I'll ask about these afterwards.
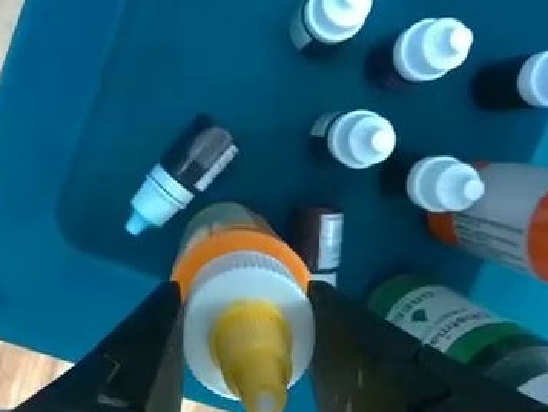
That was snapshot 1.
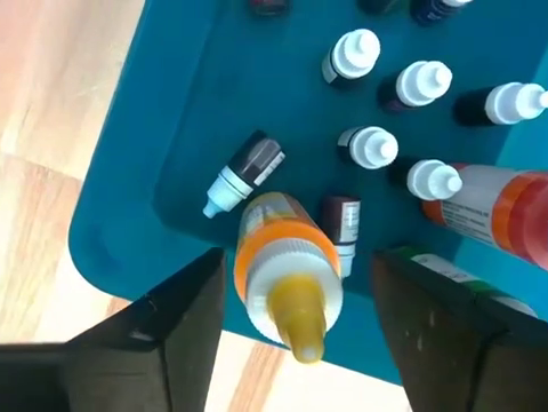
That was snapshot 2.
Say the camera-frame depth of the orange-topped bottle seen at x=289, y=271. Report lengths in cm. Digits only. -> 9.9
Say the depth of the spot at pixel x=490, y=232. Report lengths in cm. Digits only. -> 14.3
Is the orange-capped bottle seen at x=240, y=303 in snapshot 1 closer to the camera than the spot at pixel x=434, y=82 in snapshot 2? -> yep
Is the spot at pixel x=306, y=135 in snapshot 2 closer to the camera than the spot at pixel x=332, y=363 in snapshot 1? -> nope
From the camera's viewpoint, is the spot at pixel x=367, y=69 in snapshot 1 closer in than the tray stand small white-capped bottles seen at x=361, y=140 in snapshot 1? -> nope
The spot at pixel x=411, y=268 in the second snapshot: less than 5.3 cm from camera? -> nope
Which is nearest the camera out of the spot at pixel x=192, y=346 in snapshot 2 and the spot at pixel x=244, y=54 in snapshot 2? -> spot at pixel x=192, y=346 in snapshot 2
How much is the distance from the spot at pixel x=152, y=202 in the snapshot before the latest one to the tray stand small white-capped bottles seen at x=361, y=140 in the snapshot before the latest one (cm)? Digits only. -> 7.1
